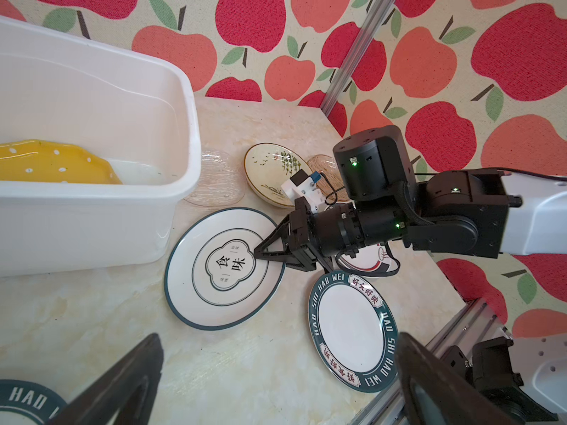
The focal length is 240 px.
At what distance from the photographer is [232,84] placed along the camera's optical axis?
0.663m

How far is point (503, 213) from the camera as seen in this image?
0.210 metres

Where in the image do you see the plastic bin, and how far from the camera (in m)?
(192, 147), 0.260 m

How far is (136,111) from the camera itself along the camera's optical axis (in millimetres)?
342

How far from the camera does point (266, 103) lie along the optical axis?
0.735 meters

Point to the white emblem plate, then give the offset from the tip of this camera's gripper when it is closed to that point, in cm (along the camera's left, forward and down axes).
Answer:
[225,268], offset (9.1, 28.5, 3.4)

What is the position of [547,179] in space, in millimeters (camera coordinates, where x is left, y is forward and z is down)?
(-238, 219, -28)

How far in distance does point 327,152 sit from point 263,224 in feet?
1.206

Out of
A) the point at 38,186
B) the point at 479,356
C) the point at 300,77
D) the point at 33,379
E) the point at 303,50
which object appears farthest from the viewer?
the point at 300,77

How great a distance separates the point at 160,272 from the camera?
345 millimetres

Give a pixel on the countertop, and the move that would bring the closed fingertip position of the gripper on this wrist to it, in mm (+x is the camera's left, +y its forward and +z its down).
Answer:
(54, 323), offset (260, 175, 71)

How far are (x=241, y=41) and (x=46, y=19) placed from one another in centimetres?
37.4

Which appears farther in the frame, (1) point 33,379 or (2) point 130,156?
(2) point 130,156

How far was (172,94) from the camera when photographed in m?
0.334

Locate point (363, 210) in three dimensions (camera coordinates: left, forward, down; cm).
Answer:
(-9.4, 28.1, -0.2)

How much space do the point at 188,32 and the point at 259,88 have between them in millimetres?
240

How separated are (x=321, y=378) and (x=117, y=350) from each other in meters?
0.275

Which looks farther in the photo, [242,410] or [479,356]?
[479,356]

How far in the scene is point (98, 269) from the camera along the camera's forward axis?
1.032 ft

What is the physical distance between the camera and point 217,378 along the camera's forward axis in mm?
305
